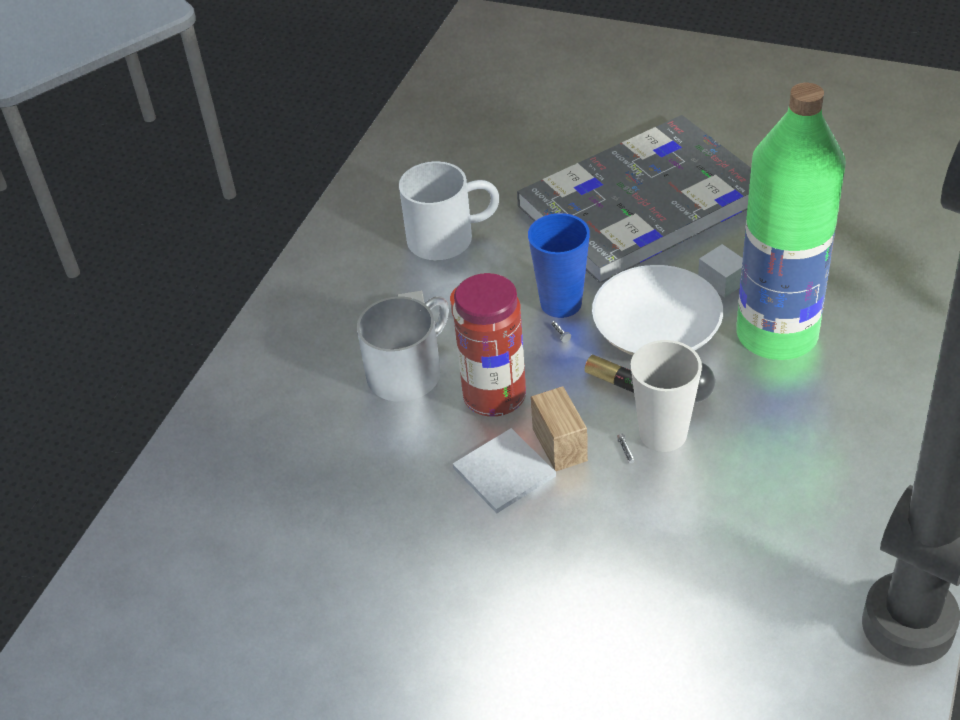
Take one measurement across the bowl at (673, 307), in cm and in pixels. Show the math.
Physical size ~ 13.8 cm
Edges: (593, 313), (721, 304)
Apparent size = sqrt((721 - 593)**2 + (313 - 304)**2) = 128 px
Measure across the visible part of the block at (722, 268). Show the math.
Physical size ~ 4.4 cm
Edges: (710, 282), (736, 254)
Apparent size = sqrt((736 - 710)**2 + (282 - 254)**2) = 38 px
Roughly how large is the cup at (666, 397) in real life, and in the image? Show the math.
Physical size ~ 11.3 cm
Edges: (666, 340), (666, 451)
Apparent size = 451 - 340 = 111 px
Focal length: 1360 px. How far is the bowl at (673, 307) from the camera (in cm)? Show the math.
Distance from the camera = focal length * physical size / apparent size = 1360 * 13.8 / 128 = 146.6 cm
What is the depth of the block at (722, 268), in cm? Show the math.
Distance from the camera = focal length * physical size / apparent size = 1360 * 4.4 / 38 = 157.5 cm
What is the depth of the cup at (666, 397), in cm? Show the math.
Distance from the camera = focal length * physical size / apparent size = 1360 * 11.3 / 111 = 138.5 cm
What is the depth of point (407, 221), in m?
1.571
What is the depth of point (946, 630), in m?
1.168
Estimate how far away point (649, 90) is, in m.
1.792
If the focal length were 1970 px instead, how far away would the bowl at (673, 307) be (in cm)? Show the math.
Distance from the camera = focal length * physical size / apparent size = 1970 * 13.8 / 128 = 212.4 cm
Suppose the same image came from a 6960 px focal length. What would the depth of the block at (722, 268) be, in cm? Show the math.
Distance from the camera = focal length * physical size / apparent size = 6960 * 4.4 / 38 = 805.9 cm
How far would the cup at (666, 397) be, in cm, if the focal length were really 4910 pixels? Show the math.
Distance from the camera = focal length * physical size / apparent size = 4910 * 11.3 / 111 = 499.8 cm
